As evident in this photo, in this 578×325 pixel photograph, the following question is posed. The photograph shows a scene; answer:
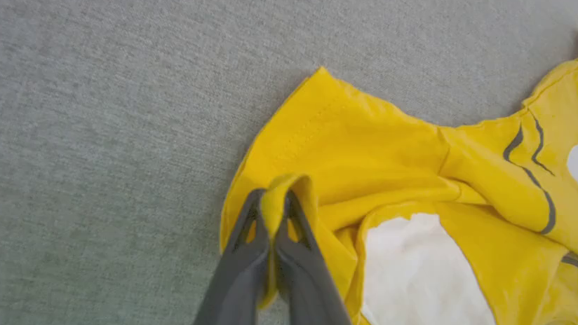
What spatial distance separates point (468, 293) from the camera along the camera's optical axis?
0.15 m

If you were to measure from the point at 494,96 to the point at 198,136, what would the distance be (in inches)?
7.71

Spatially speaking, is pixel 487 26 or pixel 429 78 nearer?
pixel 429 78

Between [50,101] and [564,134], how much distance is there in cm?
29.9

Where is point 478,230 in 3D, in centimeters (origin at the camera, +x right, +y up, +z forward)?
(9.2, -3.4, 17.3)

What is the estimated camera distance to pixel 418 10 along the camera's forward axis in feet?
0.68

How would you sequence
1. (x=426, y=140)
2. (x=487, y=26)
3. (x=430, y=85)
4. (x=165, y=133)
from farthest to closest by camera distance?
(x=487, y=26) → (x=430, y=85) → (x=426, y=140) → (x=165, y=133)

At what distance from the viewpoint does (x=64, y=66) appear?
109 mm

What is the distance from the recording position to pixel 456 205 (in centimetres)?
17.6

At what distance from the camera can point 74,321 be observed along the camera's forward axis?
0.10 metres

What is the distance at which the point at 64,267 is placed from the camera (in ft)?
0.33

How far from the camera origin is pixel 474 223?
17.6 centimetres

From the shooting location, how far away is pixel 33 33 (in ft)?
0.35

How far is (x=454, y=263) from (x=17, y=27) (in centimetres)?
19.1

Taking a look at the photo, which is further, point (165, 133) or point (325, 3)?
point (325, 3)

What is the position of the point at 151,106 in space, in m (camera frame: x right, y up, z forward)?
(-0.050, 0.020, 0.121)

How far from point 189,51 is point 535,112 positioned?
0.22m

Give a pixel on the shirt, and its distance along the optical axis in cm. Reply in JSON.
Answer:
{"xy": [372, 146], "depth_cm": 15.7}
